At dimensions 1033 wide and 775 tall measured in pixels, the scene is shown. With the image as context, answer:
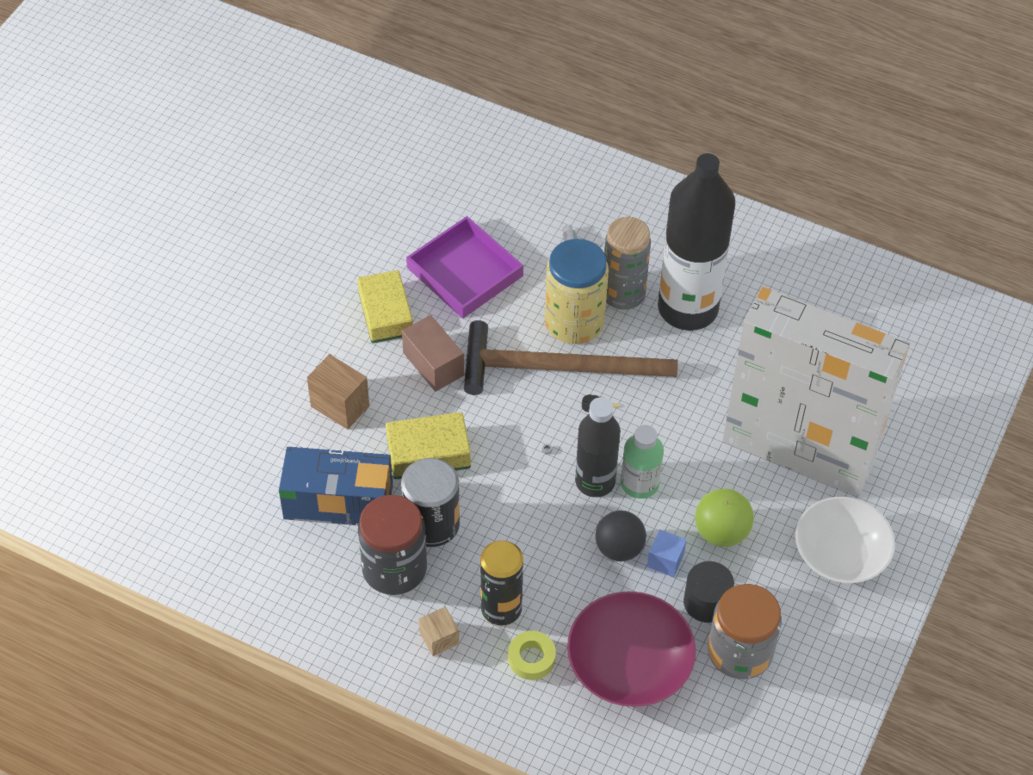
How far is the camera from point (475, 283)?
284.2 centimetres

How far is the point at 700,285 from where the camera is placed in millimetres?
2717

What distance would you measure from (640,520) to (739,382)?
0.728 ft

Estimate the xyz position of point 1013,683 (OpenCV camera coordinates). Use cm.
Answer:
(85.2, 50.7, 337.7)

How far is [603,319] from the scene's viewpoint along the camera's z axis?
109.53 inches

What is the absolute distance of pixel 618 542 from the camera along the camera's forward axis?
2.54m

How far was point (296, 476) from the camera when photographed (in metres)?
2.57

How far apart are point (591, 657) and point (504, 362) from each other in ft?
1.52

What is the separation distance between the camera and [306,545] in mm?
2595

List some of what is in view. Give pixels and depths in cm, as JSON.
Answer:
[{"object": "block", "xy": [666, 553], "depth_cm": 255.0}, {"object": "hammer", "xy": [551, 361], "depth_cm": 274.0}]

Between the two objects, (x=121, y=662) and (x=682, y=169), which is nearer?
(x=121, y=662)

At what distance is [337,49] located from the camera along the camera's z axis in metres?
3.11

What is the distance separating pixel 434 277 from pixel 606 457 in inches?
17.53

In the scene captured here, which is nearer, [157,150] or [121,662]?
[121,662]

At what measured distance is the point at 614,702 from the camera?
7.975 ft

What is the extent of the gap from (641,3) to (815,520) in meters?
1.98

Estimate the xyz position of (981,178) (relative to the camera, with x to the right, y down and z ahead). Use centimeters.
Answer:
(95.0, -42.6, 402.5)

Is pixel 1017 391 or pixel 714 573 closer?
pixel 714 573
